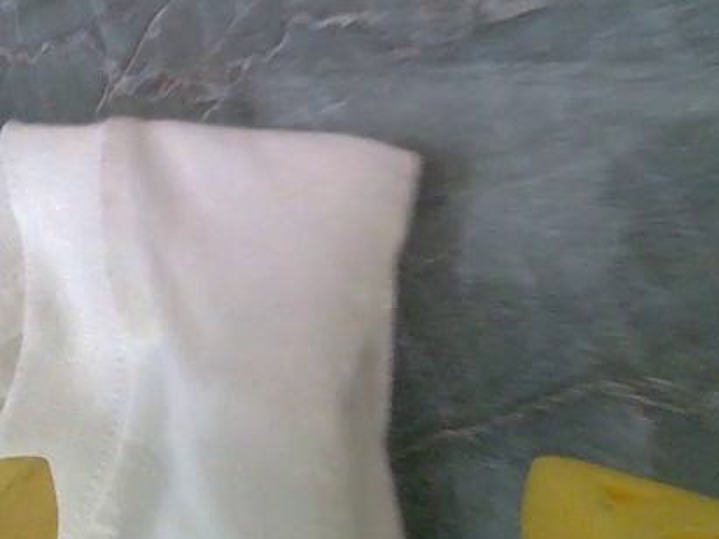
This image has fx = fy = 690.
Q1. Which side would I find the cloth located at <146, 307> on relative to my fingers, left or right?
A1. left

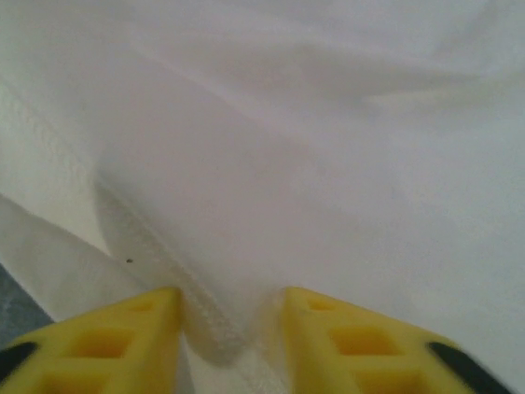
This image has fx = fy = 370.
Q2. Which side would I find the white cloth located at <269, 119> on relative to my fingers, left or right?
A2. right

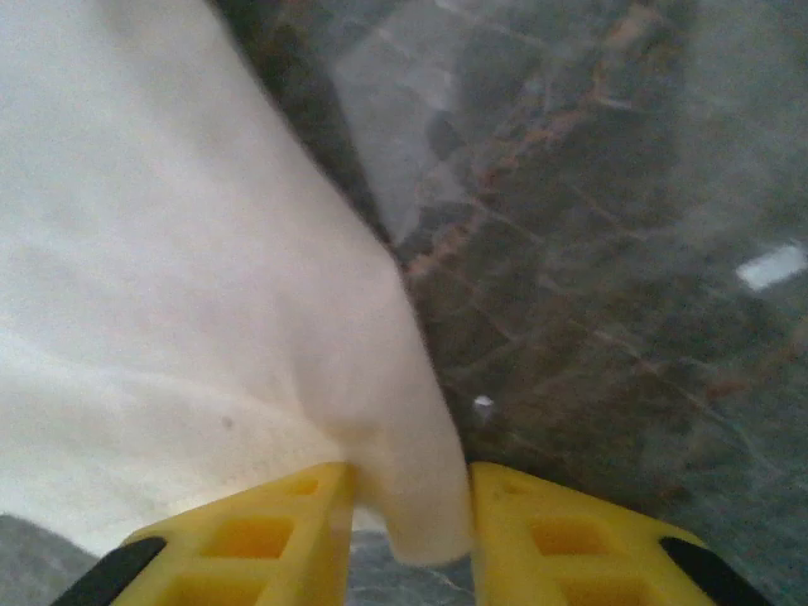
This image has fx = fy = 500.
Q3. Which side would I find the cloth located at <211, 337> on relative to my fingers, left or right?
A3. left

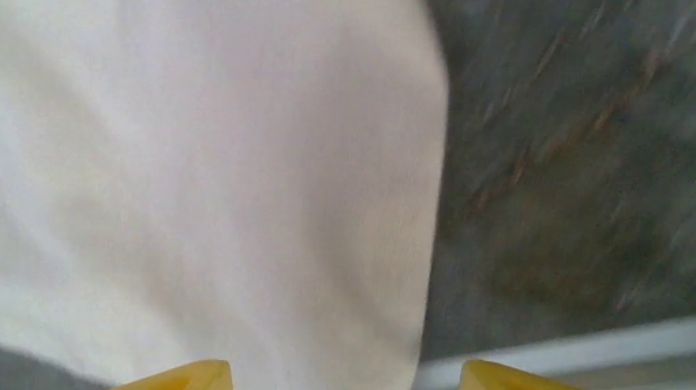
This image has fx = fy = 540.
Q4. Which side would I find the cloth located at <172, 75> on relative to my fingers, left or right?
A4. left

